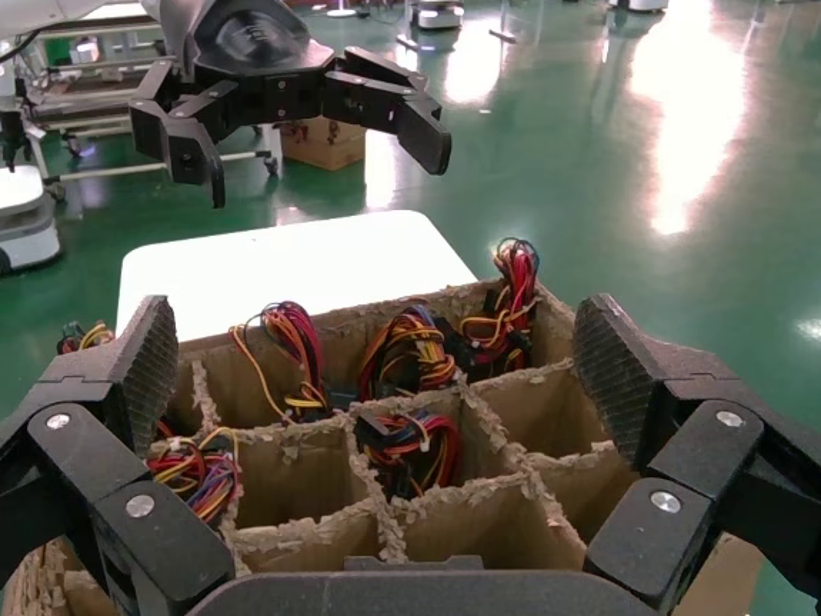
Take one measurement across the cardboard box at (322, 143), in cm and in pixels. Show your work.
True span ≈ 40.6 cm
Endpoints: (281, 143), (364, 143)
Span in the image = 364 - 281 = 83 px
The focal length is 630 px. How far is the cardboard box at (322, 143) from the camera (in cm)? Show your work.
Depth = focal length * true span / span in the image = 630 * 40.6 / 83 = 308.2 cm
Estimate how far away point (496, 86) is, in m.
4.027
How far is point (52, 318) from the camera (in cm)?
214.3
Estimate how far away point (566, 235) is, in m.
2.465
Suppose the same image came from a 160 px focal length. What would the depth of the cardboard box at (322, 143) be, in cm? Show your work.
Depth = focal length * true span / span in the image = 160 * 40.6 / 83 = 78.3 cm
